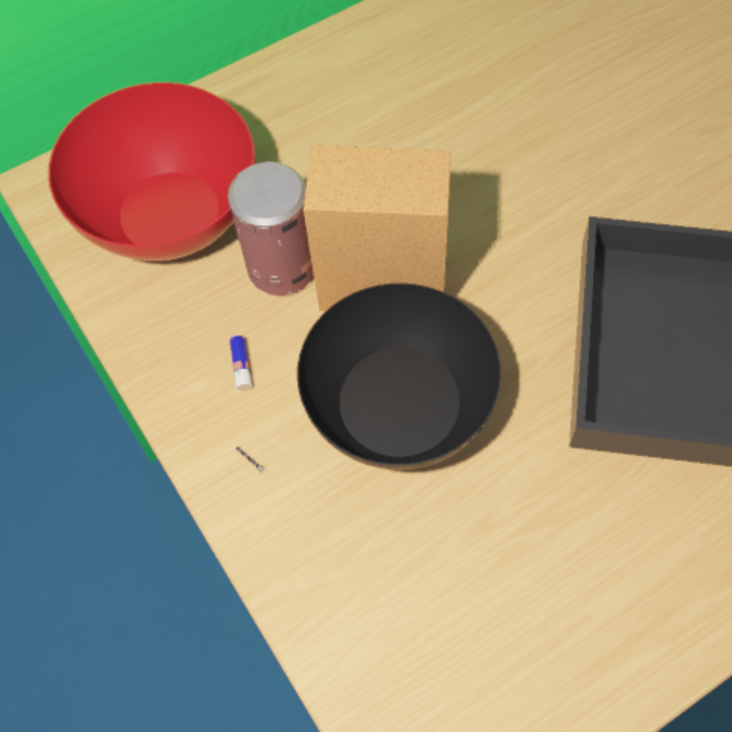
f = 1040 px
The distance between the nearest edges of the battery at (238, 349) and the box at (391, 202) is 0.073 m.
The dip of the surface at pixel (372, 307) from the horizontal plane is 67°.
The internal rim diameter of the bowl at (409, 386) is 0.167 m.
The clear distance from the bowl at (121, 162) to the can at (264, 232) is 0.005 m.
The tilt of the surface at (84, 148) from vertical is 23°.
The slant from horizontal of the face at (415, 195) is 0°.
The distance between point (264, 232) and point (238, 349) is 0.116 m.
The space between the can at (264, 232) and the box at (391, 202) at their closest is 0.006 m.
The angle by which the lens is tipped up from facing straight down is 27°.
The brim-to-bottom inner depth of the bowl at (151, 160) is 0.078 m.
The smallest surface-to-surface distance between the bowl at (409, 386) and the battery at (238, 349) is 0.060 m.
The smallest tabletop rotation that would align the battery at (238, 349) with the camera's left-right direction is 79°.
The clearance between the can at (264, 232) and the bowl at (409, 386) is 0.061 m.
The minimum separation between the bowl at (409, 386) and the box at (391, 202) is 0.004 m.
